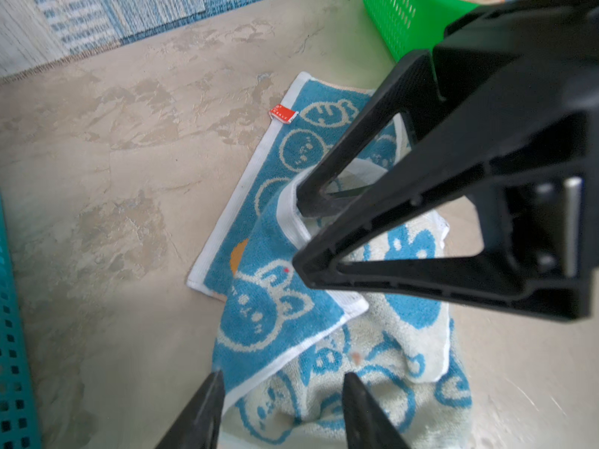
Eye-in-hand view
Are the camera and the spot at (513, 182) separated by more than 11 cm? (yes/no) No
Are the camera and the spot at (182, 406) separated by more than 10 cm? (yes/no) Yes
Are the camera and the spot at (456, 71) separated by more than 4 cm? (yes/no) Yes
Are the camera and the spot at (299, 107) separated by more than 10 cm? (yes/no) Yes
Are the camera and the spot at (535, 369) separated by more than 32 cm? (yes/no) No
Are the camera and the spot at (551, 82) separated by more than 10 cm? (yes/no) No
